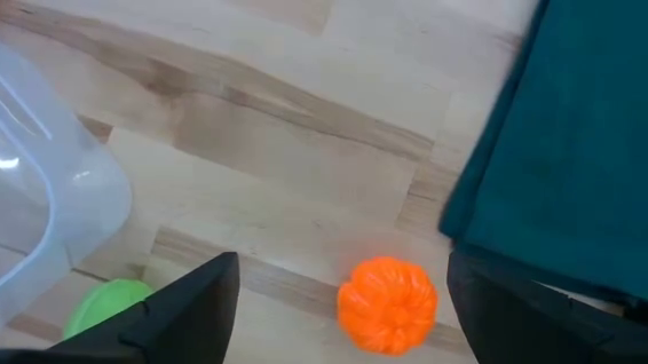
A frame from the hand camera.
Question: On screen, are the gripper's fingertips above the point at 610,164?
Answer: No

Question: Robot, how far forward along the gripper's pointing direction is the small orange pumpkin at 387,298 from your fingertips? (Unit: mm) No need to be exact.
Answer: 61 millimetres

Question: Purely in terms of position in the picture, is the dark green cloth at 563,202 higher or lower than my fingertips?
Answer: Higher

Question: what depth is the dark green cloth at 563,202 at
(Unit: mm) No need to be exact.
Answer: 212 millimetres

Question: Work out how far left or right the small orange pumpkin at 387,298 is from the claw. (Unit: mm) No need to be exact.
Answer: Right by 24 millimetres

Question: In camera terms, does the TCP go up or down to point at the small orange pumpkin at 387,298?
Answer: Down

